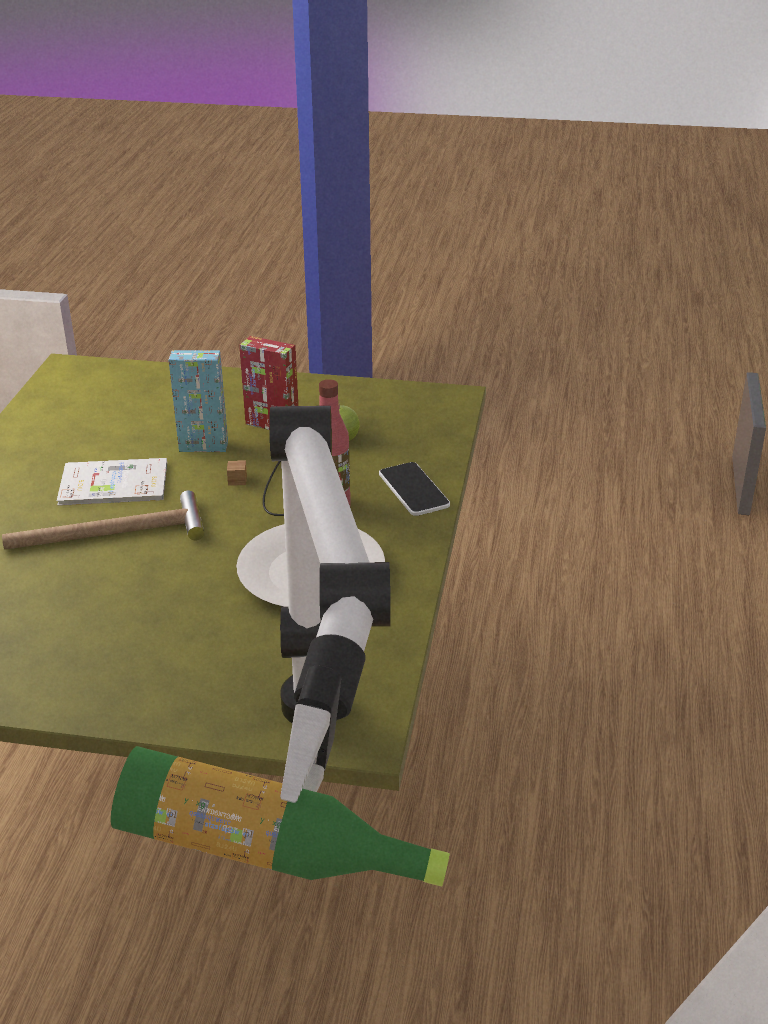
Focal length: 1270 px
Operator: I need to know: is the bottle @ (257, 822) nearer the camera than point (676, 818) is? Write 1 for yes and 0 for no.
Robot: 1
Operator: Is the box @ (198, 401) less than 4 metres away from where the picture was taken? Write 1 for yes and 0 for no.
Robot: 1
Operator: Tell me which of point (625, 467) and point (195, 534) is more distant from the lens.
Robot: point (625, 467)
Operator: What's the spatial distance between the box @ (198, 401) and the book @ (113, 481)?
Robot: 0.20 metres
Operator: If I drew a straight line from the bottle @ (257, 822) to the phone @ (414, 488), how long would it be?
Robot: 1.11 metres
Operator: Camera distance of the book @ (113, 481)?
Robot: 2.19 metres
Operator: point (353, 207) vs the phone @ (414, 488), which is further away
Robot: point (353, 207)
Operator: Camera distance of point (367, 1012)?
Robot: 2.13 metres
